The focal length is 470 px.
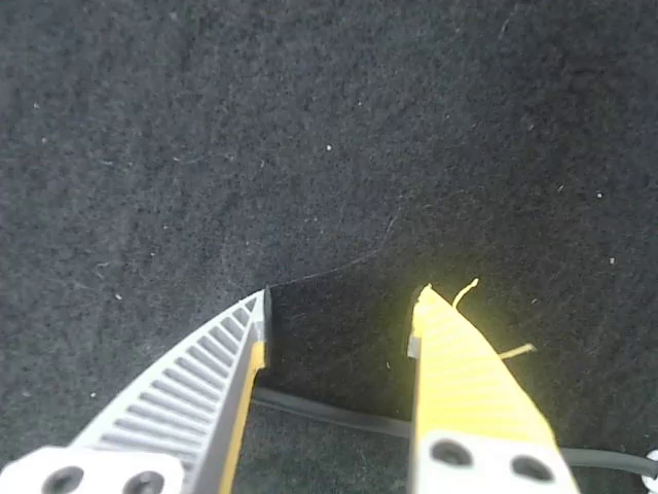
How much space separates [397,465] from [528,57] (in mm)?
112

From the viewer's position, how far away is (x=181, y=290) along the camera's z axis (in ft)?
0.386

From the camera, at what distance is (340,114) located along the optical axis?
4.48 inches

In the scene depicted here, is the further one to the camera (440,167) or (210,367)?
(440,167)

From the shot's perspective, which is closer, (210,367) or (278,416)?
(210,367)

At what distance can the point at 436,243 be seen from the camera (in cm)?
12.1

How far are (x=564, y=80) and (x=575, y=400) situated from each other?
0.087 meters

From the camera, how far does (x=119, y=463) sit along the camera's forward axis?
0.068 m

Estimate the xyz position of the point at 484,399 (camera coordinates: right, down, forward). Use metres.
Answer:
(0.031, 0.029, 0.087)

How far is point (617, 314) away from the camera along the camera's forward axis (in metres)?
0.129

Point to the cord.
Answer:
[329, 412]

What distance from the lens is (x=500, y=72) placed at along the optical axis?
11.5cm

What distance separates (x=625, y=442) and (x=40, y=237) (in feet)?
0.558

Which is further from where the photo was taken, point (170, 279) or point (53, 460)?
point (170, 279)

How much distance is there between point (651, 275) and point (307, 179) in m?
0.098

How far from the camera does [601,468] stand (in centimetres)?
13.8

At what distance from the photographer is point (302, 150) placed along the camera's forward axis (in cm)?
11.4

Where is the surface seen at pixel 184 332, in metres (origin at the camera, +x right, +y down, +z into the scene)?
(-0.034, 0.024, 0.119)
